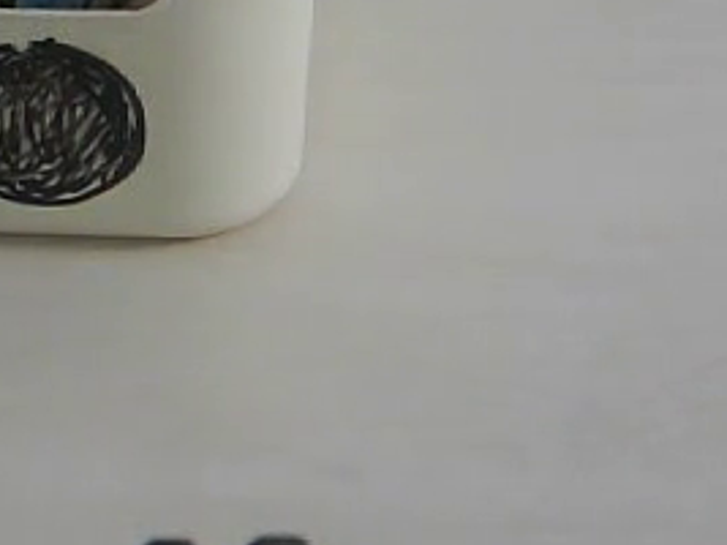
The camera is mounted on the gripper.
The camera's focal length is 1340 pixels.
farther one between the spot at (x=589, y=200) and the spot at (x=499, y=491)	the spot at (x=589, y=200)
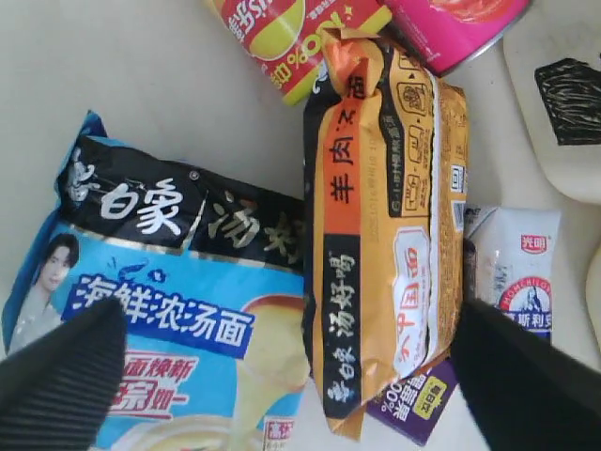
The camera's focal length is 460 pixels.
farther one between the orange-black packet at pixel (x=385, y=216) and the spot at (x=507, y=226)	the spot at (x=507, y=226)
